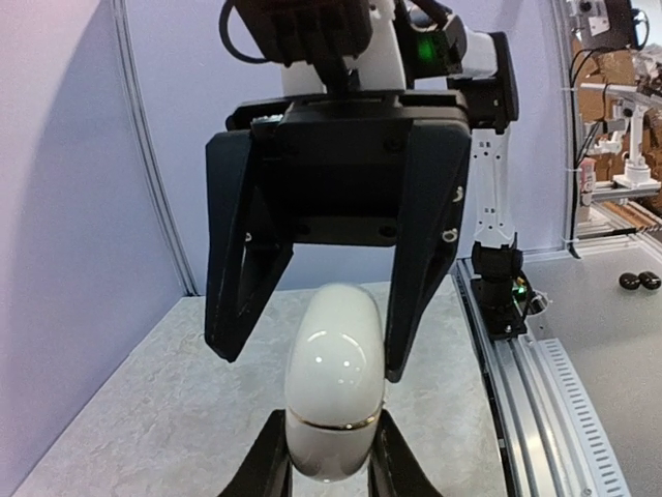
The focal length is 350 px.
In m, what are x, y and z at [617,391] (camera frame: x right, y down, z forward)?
(0.401, 0.206, 0.344)

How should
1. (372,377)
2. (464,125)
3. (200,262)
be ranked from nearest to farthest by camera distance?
(372,377) < (464,125) < (200,262)

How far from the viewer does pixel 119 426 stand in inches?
18.57

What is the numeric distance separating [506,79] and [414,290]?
41.9 centimetres

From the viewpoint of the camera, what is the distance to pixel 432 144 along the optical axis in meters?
0.102

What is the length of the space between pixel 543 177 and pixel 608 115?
27.1 centimetres

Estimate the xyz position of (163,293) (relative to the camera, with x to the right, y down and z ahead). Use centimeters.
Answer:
(-43.9, 13.4, 86.8)

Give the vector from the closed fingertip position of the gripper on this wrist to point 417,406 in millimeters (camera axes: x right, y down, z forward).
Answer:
(123, 172, 349)

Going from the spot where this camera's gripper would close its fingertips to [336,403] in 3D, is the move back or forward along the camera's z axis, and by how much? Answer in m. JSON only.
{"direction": "back", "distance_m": 0.025}

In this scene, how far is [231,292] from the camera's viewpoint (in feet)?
0.354

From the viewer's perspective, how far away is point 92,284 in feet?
2.057

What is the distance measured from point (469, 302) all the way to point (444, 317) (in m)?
0.075

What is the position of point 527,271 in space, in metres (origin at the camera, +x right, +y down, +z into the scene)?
(0.437, 0.063, 0.690)

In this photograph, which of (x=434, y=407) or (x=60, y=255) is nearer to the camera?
(x=434, y=407)

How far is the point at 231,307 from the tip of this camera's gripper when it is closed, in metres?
0.047

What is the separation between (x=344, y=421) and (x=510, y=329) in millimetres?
558

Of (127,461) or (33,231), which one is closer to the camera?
(127,461)

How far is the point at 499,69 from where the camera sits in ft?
1.239

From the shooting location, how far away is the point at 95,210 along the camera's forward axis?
0.657m

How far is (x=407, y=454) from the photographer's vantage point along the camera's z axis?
0.069m

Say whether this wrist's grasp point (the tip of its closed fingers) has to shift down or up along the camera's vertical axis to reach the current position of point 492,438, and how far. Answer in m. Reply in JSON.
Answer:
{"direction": "down", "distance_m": 0.188}

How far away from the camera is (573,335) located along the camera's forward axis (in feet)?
1.552

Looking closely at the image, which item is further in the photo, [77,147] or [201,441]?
[77,147]

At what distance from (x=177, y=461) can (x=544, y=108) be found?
3.108 feet

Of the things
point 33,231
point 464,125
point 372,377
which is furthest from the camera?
point 33,231

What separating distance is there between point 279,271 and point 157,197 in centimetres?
85.4

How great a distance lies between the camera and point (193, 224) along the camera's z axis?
0.900 m
